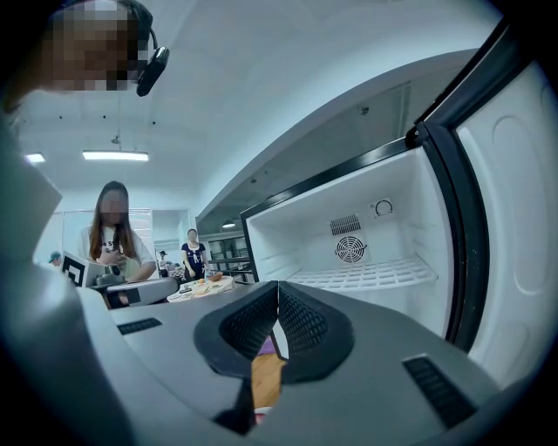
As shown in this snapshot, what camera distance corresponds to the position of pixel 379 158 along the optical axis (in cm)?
15.1

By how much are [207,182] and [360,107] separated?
10.826 feet

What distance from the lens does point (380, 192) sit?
28.2cm

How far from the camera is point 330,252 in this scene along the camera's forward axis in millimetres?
404

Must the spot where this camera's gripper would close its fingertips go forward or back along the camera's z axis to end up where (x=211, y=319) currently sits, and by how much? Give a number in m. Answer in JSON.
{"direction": "back", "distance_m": 0.057}

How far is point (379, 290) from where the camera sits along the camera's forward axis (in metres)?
0.182

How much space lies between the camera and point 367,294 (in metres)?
0.195

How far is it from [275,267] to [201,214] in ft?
10.597

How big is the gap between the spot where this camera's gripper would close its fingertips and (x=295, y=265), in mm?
336

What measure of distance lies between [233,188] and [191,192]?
5.626 feet

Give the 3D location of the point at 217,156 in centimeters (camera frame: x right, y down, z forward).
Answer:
(-116.0, -118.3, 218.0)

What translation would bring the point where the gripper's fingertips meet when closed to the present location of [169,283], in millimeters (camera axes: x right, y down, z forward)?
(-141, 33, 30)

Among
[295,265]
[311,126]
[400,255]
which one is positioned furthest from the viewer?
[311,126]

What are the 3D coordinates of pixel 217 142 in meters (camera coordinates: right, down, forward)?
(-1.194, -1.485, 2.173)

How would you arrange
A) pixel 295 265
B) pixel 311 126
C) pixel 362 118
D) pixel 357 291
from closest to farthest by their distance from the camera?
1. pixel 357 291
2. pixel 295 265
3. pixel 311 126
4. pixel 362 118

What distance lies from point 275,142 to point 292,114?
0.334 m

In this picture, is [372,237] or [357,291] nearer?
[357,291]

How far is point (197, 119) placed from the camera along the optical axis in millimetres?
1972

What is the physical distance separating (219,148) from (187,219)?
1.909 metres

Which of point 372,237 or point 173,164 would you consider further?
point 173,164

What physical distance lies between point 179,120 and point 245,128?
1.625 metres

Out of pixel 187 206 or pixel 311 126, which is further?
pixel 187 206

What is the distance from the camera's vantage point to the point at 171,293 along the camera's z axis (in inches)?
5.35

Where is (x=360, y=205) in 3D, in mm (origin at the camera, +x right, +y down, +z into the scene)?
(230, -42, 342)

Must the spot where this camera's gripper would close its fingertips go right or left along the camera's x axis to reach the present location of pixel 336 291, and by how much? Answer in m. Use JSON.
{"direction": "right", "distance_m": 0.119}

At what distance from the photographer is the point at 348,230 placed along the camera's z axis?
0.367 m

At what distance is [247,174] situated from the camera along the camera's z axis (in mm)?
1798
